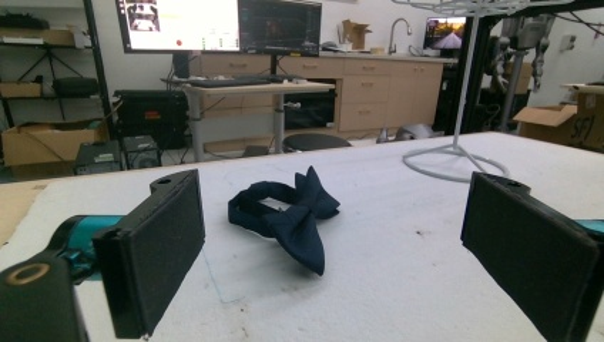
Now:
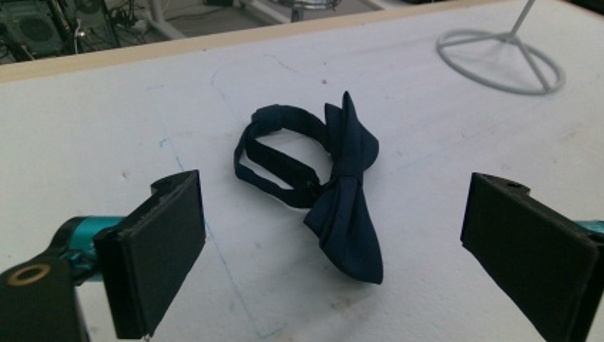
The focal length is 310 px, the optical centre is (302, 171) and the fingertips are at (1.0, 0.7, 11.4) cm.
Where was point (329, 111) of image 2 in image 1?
[298, 177]
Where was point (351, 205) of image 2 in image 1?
[301, 218]
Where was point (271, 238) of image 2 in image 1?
[246, 253]
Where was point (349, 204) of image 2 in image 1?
[299, 217]
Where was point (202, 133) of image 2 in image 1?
[211, 200]
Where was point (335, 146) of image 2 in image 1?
[298, 194]
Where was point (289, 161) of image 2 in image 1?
[267, 209]
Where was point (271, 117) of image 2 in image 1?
[260, 188]
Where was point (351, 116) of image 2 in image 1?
[312, 178]
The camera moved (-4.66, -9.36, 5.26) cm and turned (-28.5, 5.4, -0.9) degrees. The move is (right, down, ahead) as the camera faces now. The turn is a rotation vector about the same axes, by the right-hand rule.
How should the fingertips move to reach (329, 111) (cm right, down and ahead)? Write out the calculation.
In image 1: (298, 177)
Lens distortion: small
Without the rotation = (298, 177) rotated by (28.5, -5.4, 0.9) degrees = (267, 9)
Shift in y = 9 - 111 = -102 px
Pixels from centre = 9 - 171 = -162 px
Depth = (focal length × move down - pixels from centre × move ahead) / shift = (310 × (-9.36) - (-162) × 5.26) / (-102) = (-2901.6 - (-852.12)) / (-102) = -2049.48 / (-102) = 20.1 cm
Right of the camera = (x - centre x) × depth / focal length = (329 - 302) × 20.1 / 310 = 1.8 cm
Down from the camera = (y - centre y) × depth / focal length = (111 - 171) × 20.1 / 310 = -3.9 cm
Offset = (right, down, depth) - fingertips = (1.8, -3.9, 20.1) - (1.0, 0.7, 11.4) = (0.8, -4.6, 8.7) cm
Between the fingers? no
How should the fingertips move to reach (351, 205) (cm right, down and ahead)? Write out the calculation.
In image 1: (301, 218)
Lens distortion: small
Without the rotation = (301, 218) rotated by (28.5, -5.4, 0.9) degrees = (271, 58)
Shift in y = 58 - 205 = -147 px
Pixels from centre = 58 - 171 = -113 px
Depth = (focal length × move down - pixels from centre × move ahead) / shift = (310 × (-9.36) - (-113) × 5.26) / (-147) = (-2901.6 - (-594.38)) / (-147) = -2307.22 / (-147) = 15.7 cm
Right of the camera = (x - centre x) × depth / focal length = (351 - 302) × 15.7 / 310 = 2.5 cm
Down from the camera = (y - centre y) × depth / focal length = (205 - 171) × 15.7 / 310 = 1.7 cm
Offset = (right, down, depth) - fingertips = (2.5, 1.7, 15.7) - (1.0, 0.7, 11.4) = (1.5, 1.0, 4.3) cm
Between the fingers? no
